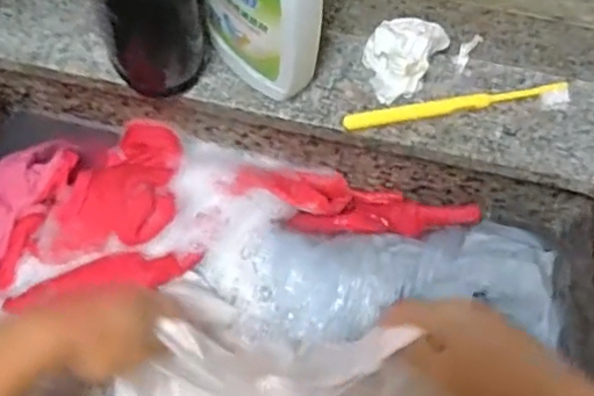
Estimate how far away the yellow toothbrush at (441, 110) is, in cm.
53.8
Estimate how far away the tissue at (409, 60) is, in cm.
53.8
